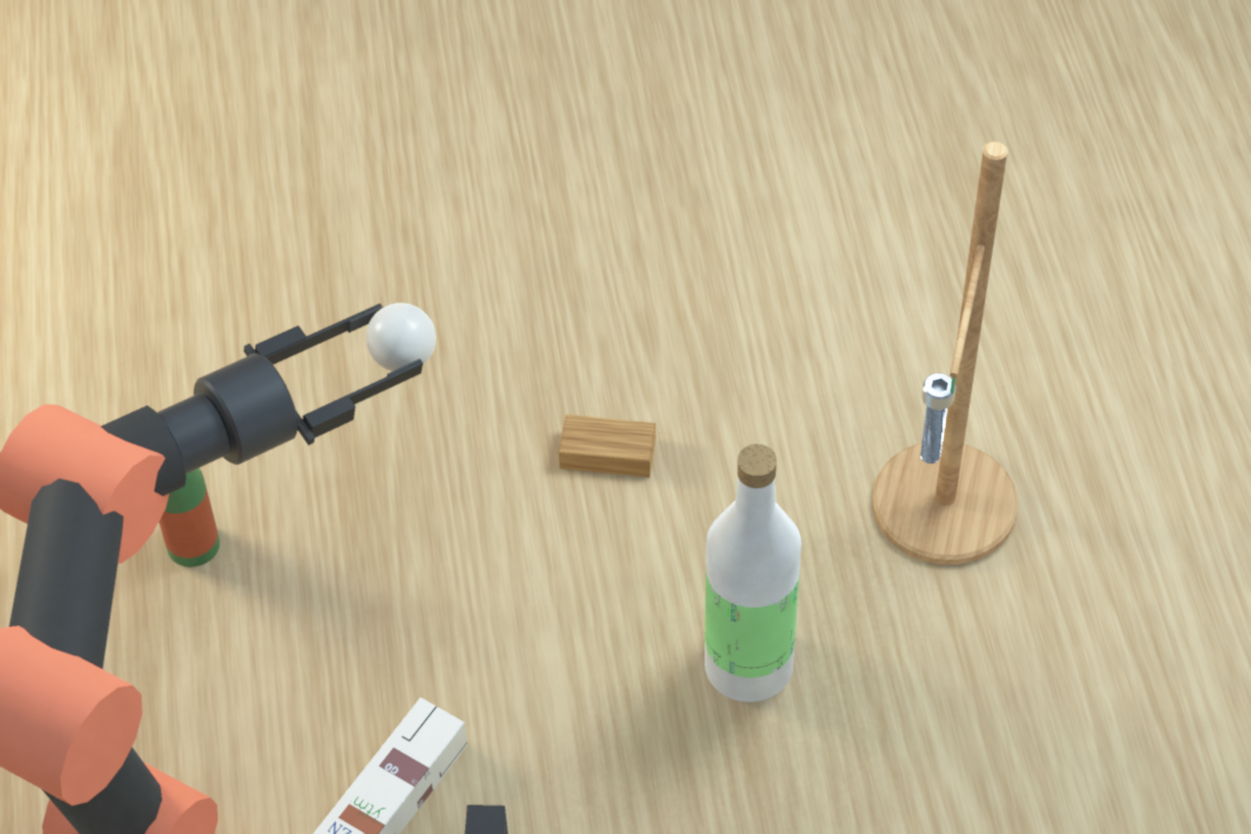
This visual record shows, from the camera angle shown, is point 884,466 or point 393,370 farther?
point 884,466

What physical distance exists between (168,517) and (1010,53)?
1.002 metres

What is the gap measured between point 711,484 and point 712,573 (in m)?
0.268

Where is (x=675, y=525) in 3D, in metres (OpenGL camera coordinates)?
(0.045, -0.097, -2.310)

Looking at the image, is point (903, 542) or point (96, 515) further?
point (903, 542)

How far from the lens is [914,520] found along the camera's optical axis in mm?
2292

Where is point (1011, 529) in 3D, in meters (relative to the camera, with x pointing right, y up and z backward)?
(0.341, -0.100, -2.292)

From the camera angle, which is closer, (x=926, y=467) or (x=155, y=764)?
(x=155, y=764)

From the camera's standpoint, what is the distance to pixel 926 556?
2.273m

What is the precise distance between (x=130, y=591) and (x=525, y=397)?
0.401m

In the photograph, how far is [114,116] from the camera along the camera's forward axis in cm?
261.8

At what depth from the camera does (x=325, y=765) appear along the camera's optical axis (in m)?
2.172

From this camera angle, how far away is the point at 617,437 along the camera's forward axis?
7.662 ft

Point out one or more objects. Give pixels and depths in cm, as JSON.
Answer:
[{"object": "bottle", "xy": [752, 586], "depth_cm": 205.6}, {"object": "block", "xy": [607, 445], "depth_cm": 233.0}]

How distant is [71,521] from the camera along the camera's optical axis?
1909 mm

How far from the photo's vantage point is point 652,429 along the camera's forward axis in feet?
7.677

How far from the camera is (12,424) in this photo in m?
2.390

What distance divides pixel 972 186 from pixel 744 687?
62.8 centimetres
